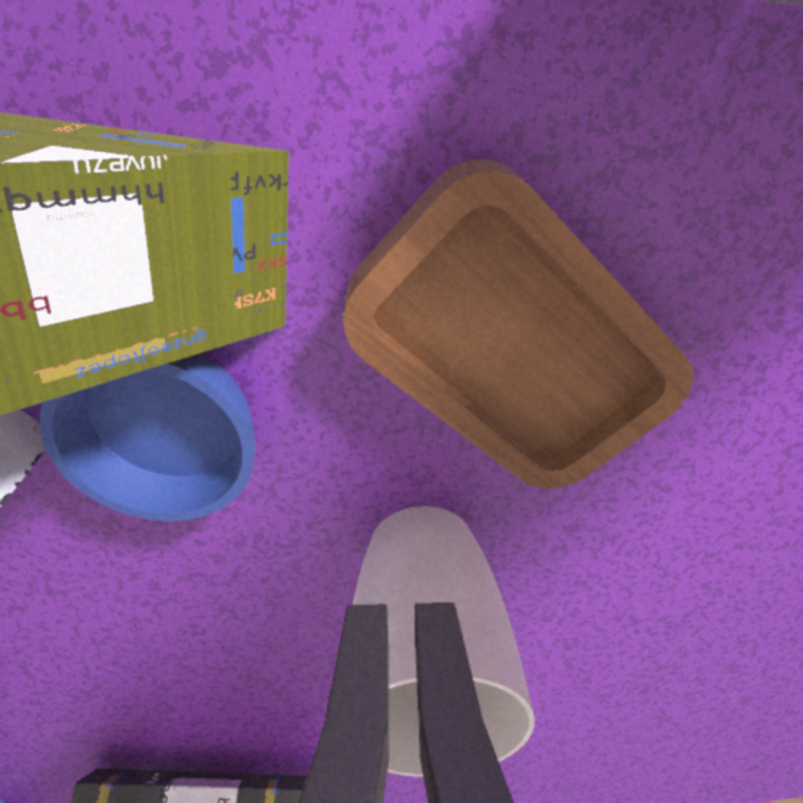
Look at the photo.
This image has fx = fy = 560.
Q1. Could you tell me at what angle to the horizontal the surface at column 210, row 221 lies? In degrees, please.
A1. 47°

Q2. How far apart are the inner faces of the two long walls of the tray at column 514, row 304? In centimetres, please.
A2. 4.6 centimeters

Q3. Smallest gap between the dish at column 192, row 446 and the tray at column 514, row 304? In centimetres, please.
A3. 3.9 centimeters

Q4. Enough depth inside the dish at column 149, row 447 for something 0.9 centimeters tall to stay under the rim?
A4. yes

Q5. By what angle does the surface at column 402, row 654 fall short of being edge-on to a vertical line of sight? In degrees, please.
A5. 0°

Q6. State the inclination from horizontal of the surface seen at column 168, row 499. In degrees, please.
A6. 79°

